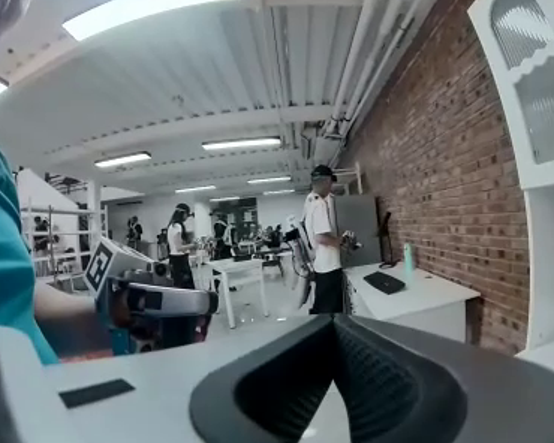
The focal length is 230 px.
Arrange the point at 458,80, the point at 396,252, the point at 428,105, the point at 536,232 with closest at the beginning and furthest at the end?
the point at 536,232
the point at 458,80
the point at 428,105
the point at 396,252

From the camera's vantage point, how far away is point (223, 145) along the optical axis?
3413 mm

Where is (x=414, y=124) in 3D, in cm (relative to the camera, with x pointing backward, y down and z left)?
(-145.1, -76.1, -103.4)

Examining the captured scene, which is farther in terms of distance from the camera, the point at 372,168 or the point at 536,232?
the point at 372,168

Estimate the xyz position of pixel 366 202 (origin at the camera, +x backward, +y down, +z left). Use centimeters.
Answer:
(-244.3, -21.2, -101.0)

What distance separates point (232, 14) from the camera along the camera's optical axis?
1.472 m

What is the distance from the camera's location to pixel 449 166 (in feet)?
3.597

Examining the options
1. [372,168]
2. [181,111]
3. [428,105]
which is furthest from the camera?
[181,111]

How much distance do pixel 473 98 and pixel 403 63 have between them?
93.9cm

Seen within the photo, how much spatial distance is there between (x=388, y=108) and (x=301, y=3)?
1.237 m

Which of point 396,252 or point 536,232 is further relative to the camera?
point 396,252

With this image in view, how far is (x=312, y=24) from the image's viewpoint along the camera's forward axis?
5.159 feet

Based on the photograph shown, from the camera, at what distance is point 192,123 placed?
3.255 metres

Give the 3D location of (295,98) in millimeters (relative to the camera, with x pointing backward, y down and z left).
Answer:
(-2836, -1668, -197)

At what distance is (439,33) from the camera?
902 mm

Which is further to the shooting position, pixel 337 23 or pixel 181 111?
pixel 181 111

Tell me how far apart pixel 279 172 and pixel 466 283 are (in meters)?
3.584

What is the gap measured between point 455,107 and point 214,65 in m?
2.284

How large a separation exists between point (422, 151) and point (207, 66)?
228.4 cm

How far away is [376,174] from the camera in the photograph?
97.20 inches

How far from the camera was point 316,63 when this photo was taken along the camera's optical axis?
2107 millimetres

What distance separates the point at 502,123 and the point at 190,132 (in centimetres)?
358.3

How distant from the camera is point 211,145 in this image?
3416mm
